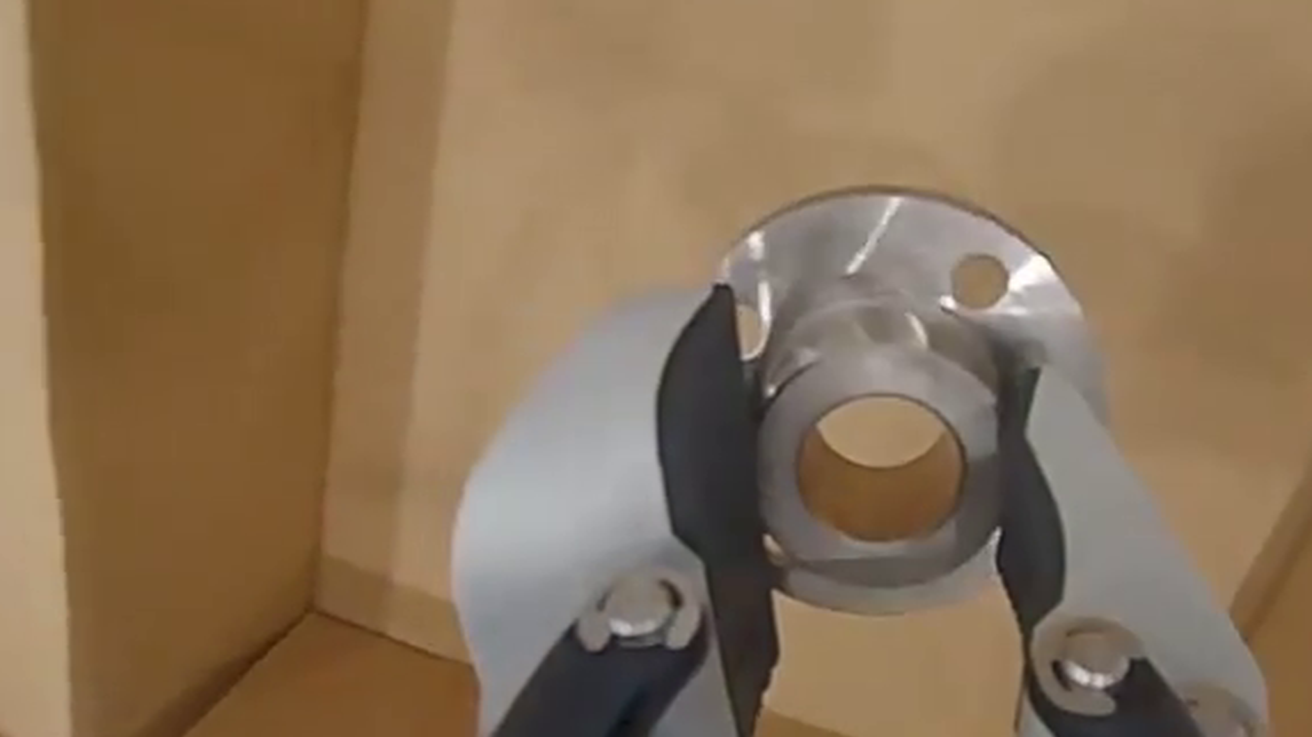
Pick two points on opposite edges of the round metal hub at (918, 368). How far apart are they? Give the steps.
Real size ~ 5.0 cm
Endpoints: (887, 191), (960, 596)
Apparent size = sqrt((960 - 887)**2 + (596 - 191)**2) = 412 px
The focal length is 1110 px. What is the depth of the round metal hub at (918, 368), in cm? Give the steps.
Depth = focal length * real size / apparent size = 1110 * 5.0 / 412 = 13.5 cm
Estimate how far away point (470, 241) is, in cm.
20.4
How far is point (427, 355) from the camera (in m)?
0.214
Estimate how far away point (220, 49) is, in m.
0.154
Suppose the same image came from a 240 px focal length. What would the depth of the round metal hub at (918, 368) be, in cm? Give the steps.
Depth = focal length * real size / apparent size = 240 * 5.0 / 412 = 2.9 cm
